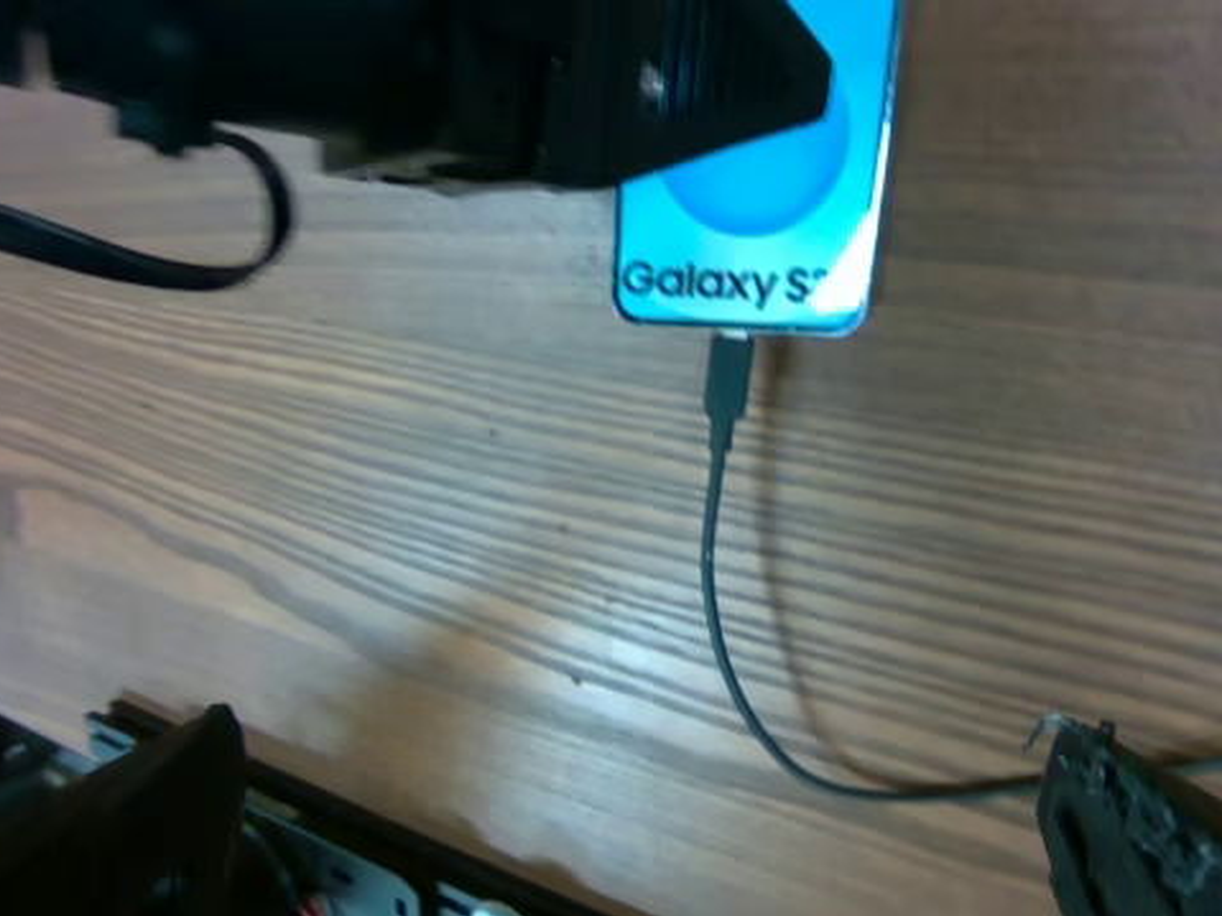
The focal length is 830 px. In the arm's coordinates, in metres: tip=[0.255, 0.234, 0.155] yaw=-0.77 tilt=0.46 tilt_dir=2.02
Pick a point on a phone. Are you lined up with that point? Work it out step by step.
Phone: pixel (746, 225)
Where the gripper would land: (889, 438)
Offset right in the picture ≈ -0.041 m
Offset up in the picture ≈ 0.059 m
Picture right, in the arm's axes = (cos(yaw), sin(yaw)) = (cos(-0.77), sin(-0.77)) = (0.718, -0.696)
Picture up, in the arm's axes = (-sin(yaw), cos(yaw)) = (0.696, 0.718)
Move = offset right * picture right + offset up * picture up = -0.041 * (0.718, -0.696) + 0.059 * (0.696, 0.718) = (0.012, 0.071) m
New position = tip + move = (0.255, 0.234) + (0.012, 0.071) = (0.267, 0.305) m
Distance to move = sqrt(0.012^2 + 0.071^2) = 0.072 m
Lined up (within 0.02 m)? 0.072 >= 0.02, so no
